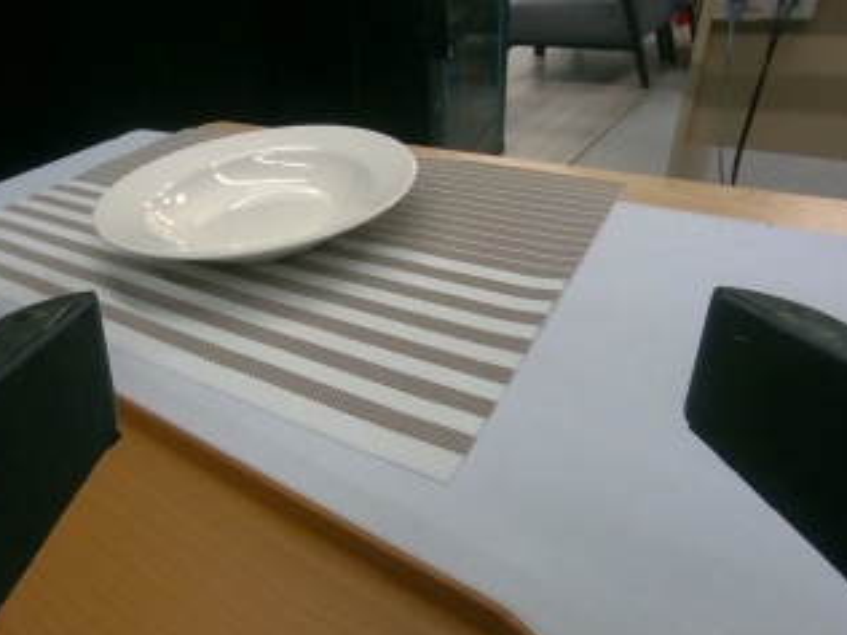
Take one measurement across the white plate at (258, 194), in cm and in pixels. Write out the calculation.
True size ~ 20.4 cm
Edge pixels: (94, 223), (417, 169)
Size in the image = sqrt((417 - 94)**2 + (223 - 169)**2) = 327 px
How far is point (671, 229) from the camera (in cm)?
35.3
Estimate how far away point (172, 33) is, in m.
1.163
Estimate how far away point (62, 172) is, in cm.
55.0
